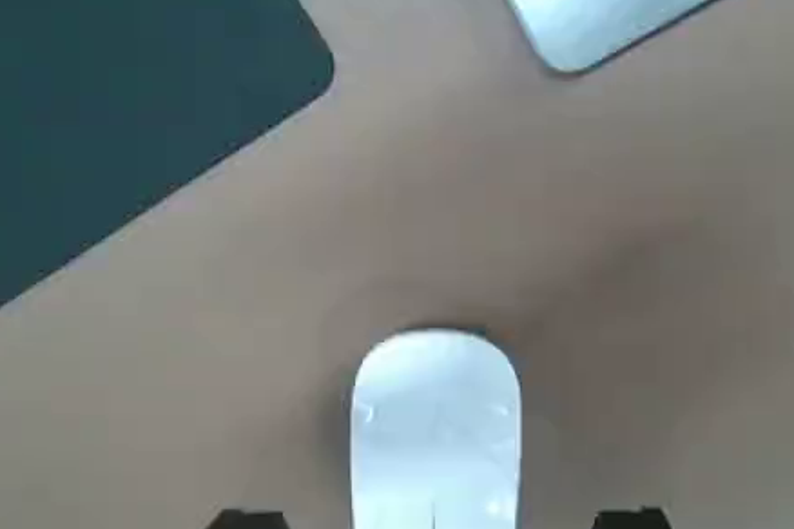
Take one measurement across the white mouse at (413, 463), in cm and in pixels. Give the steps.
Physical span ≈ 5.8 cm
Endpoints: (352, 463), (519, 463)
Span in the image = 519 − 352 = 167 px
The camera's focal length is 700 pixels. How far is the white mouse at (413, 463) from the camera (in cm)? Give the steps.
Depth = focal length × physical span / span in the image = 700 × 5.8 / 167 = 24.3 cm
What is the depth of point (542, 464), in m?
0.264
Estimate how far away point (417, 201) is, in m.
0.228
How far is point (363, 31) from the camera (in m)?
0.210
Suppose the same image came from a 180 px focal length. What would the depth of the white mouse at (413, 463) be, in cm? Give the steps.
Depth = focal length × physical span / span in the image = 180 × 5.8 / 167 = 6.3 cm
